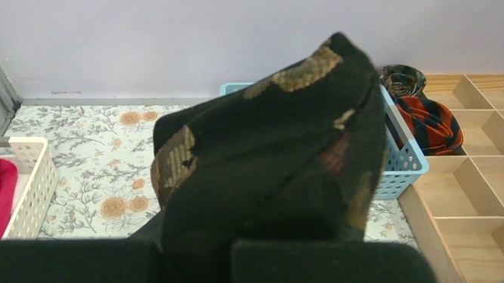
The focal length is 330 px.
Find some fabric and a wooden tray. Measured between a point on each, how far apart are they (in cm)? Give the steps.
Fabric: pixel (432, 122), depth: about 56.5 cm
Wooden tray: pixel (467, 202), depth: about 51.5 cm
Difference in the image plane: about 13.3 cm
Depth difference = 56.5 - 51.5 = 5.0 cm
Distance = sqrt(difference in the image plane^2 + depth difference^2) = sqrt(13.3^2 + 5.0^2) = 14.2 cm
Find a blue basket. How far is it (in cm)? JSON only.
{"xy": [406, 166], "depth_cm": 49.5}
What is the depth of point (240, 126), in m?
0.07
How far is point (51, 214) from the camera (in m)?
0.51
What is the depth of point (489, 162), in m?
0.53
